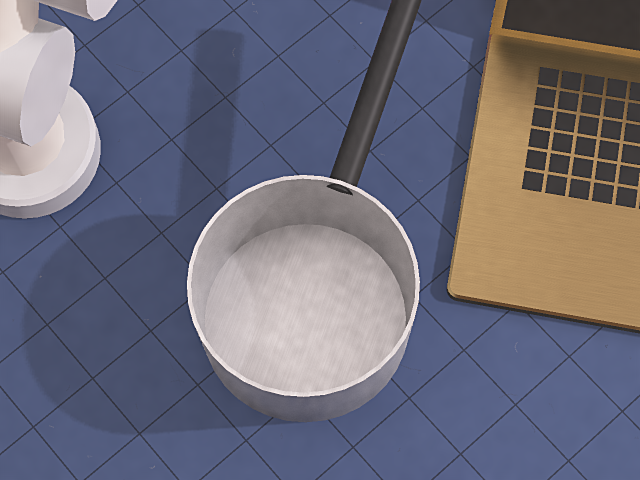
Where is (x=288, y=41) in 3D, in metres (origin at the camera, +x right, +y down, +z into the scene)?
(-0.027, -0.169, 1.218)

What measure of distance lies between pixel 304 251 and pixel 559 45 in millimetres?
279

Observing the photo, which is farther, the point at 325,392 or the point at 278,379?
the point at 278,379

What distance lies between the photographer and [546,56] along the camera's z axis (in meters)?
1.198

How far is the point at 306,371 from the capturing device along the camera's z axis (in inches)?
43.95

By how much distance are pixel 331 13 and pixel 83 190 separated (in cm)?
26.1

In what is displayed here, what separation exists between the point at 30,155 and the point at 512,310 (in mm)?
396

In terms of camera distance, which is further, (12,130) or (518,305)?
(518,305)

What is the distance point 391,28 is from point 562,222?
21.1cm

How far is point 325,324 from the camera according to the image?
3.704 feet

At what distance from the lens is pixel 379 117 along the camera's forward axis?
108.6 cm

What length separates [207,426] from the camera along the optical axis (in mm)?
1106

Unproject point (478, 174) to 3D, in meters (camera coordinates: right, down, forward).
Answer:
(0.129, -0.053, 1.163)

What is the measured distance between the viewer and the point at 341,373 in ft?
3.660

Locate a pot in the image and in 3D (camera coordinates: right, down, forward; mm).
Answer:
[311, 274], at (-7, 28, 1143)

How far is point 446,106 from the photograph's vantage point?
3.926 ft

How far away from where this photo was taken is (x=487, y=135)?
3.853 ft
